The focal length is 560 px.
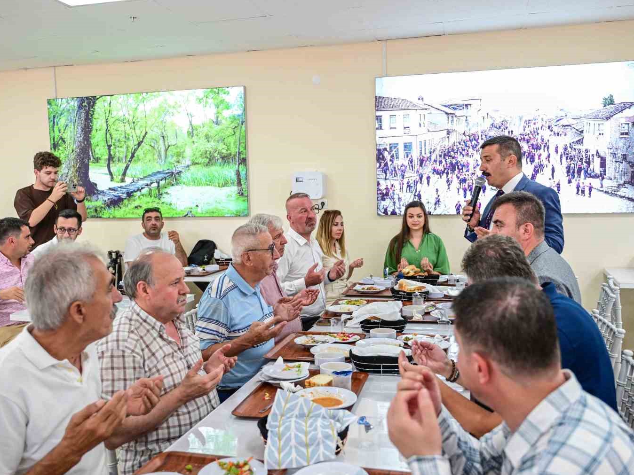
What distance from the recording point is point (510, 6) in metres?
4.69

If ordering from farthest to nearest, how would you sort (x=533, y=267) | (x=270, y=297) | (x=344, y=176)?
(x=344, y=176), (x=270, y=297), (x=533, y=267)

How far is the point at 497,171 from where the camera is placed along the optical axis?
12.2 ft

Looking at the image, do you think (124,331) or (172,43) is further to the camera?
(172,43)

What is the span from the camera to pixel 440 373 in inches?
79.5

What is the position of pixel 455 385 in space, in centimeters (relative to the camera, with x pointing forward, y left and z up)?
(209, -52, -55)

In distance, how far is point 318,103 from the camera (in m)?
5.97

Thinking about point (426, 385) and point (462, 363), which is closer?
point (462, 363)

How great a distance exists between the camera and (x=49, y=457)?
150 cm

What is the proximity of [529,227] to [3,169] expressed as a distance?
6.55 metres

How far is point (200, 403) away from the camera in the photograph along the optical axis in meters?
2.16

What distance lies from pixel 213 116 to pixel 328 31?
5.39ft

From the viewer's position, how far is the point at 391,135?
5.76 m

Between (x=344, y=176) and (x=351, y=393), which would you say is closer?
(x=351, y=393)

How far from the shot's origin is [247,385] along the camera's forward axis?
217 cm

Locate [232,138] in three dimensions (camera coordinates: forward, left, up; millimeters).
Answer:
(6181, 936, 1091)

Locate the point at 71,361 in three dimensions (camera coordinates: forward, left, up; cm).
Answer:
(177, 77, -39)

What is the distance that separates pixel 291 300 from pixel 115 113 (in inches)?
174

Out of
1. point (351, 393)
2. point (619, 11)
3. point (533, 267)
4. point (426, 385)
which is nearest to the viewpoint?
point (426, 385)

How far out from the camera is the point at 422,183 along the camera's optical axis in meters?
5.70

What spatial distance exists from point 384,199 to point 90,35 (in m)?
3.28

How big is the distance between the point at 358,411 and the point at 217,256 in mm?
4460

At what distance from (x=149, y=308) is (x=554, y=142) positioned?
14.7 feet
